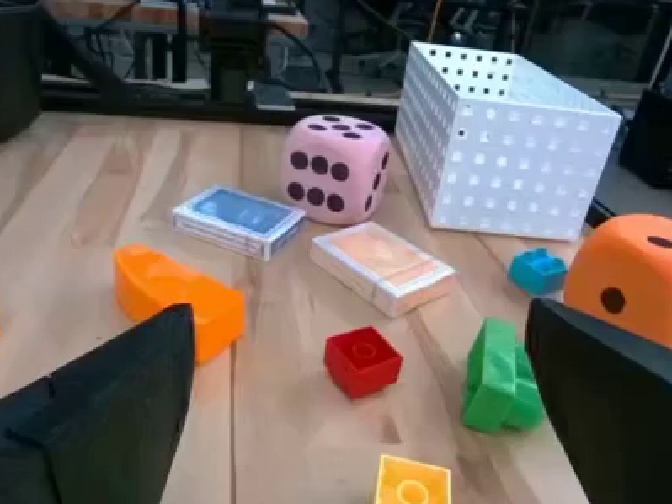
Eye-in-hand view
Question: The spot at (536, 253) to the spot at (378, 240), how far?
A) 0.063 m
B) 0.128 m
C) 0.031 m
Answer: B

Question: how far the spot at (405, 282) from the spot at (86, 310)
A) 0.421 m
B) 0.212 m
Answer: B

Question: How far is the spot at (469, 442) from me, looking through this camera?
A) 0.634 m
B) 0.138 m
C) 0.295 m
D) 0.064 m
Answer: C

Question: what is distance of the spot at (405, 282) to the camera
A) 0.389 m
B) 0.648 m
C) 0.233 m
Answer: A

